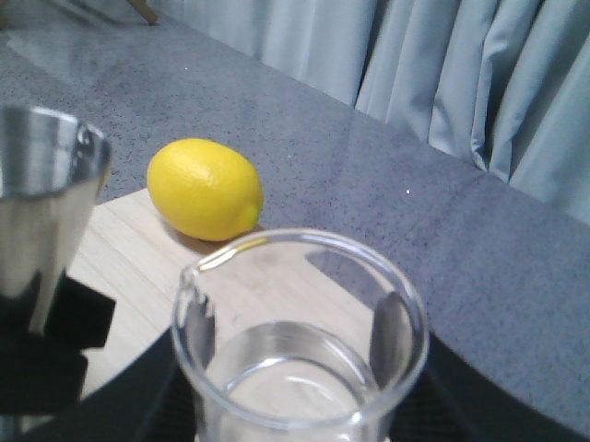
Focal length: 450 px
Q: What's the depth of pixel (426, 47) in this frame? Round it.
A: around 55cm
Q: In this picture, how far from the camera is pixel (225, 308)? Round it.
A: around 11cm
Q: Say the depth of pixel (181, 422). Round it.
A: around 9cm
